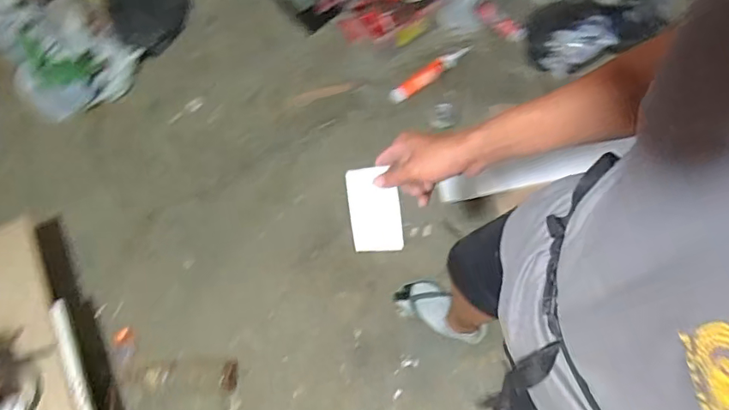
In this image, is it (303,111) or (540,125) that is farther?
(303,111)

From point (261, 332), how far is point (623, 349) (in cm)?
135.9

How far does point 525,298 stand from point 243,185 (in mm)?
1300

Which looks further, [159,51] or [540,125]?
[159,51]

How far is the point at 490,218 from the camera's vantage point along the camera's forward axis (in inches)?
62.54

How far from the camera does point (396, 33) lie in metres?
1.716

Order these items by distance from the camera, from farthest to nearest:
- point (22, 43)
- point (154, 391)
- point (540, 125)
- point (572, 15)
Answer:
point (22, 43) > point (572, 15) > point (154, 391) > point (540, 125)

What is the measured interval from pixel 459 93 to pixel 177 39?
1.124m

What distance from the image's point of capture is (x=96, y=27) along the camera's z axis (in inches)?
83.48

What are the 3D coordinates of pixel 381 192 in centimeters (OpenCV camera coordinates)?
(2.1, -1.5, 62.8)

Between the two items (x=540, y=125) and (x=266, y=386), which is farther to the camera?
(x=266, y=386)

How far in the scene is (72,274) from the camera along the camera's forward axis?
182.5 centimetres

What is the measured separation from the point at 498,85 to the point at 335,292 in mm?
870

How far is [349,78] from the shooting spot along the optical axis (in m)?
1.759

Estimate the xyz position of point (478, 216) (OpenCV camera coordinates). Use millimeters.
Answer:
(359, 37, 1593)

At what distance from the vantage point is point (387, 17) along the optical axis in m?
1.725

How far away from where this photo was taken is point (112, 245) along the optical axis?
1822mm

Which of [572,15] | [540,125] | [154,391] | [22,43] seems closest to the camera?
[540,125]

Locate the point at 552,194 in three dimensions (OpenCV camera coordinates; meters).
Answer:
(0.218, -0.012, 0.584)

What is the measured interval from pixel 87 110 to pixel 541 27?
173.8 cm

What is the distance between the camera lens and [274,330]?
5.184 ft

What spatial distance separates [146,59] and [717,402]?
2.126 meters

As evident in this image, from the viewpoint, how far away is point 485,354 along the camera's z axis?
1.447 metres
